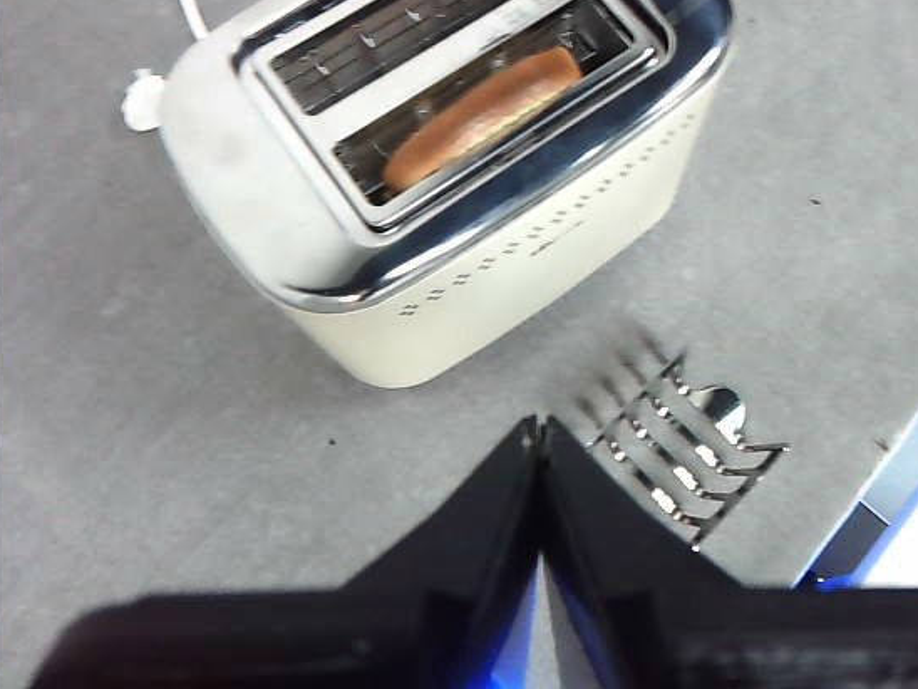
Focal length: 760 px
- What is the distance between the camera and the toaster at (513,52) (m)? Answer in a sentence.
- The toaster at (513,52) appears at a camera distance of 0.36 m.
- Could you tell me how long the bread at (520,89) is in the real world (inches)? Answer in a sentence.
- In real life, the bread at (520,89) is about 4 in long.
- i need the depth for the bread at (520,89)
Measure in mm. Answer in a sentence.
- From the lens, the bread at (520,89) is about 328 mm away.
